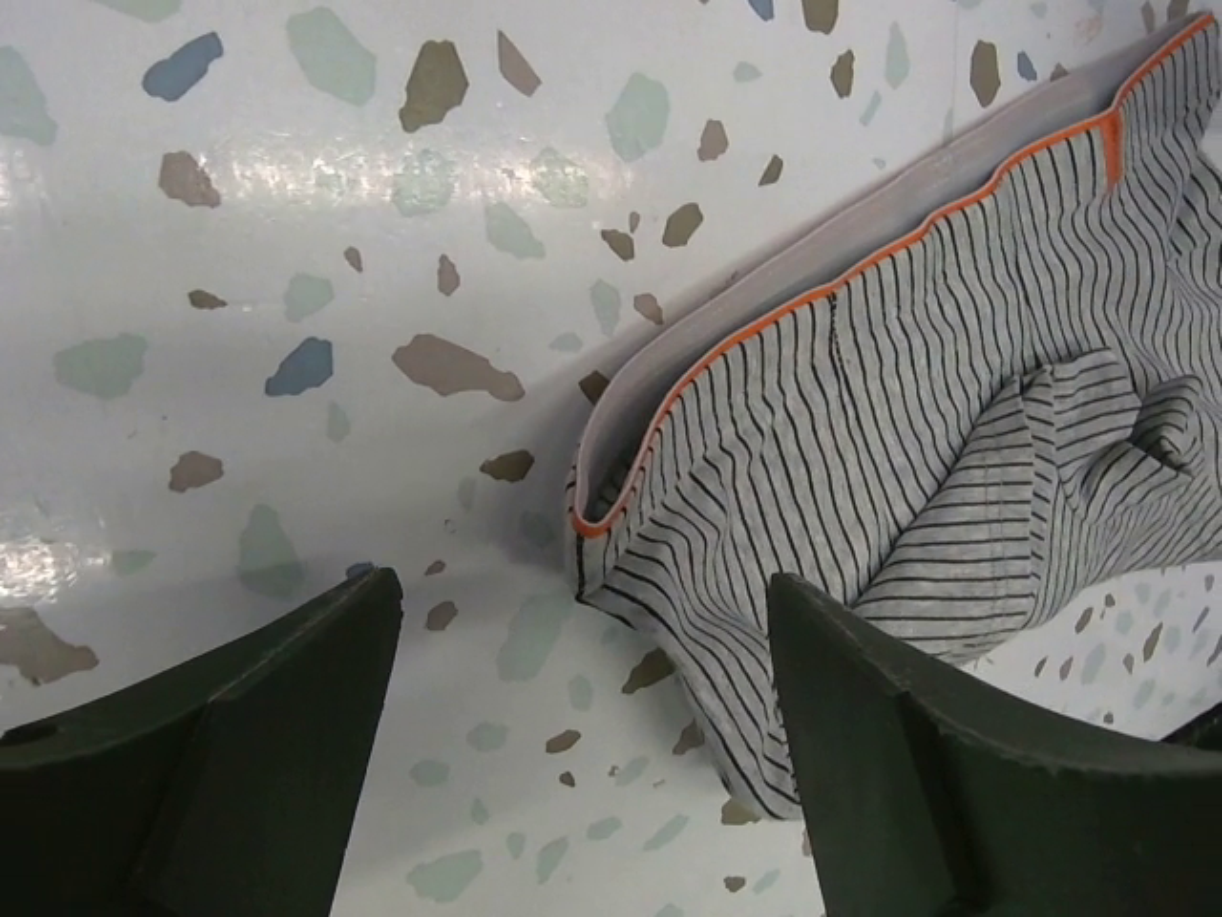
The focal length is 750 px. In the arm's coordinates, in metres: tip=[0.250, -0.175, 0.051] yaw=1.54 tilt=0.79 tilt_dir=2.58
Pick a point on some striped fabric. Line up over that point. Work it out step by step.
Striped fabric: pixel (969, 430)
Spot straight below the gripper: (511, 535)
Error right in the picture ≈ 0.173 m
Error up in the picture ≈ 0.016 m
Picture right, in the arm's axes = (cos(yaw), sin(yaw)) = (cos(1.54), sin(1.54)) = (0.031, 1.000)
Picture up, in the arm's axes = (-sin(yaw), cos(yaw)) = (-1.000, 0.031)
Move = error right · picture right + error up · picture up = 0.173 · (0.031, 1.000) + 0.016 · (-1.000, 0.031) = (-0.011, 0.173) m
Target = tip + move = (0.250, -0.175) + (-0.011, 0.173) = (0.239, -0.002) m
Distance to move = √((-0.011)² + 0.173²) = 0.173 m
Lined up before moving (within 0.02 m)? 0.173 ≥ 0.02, so no
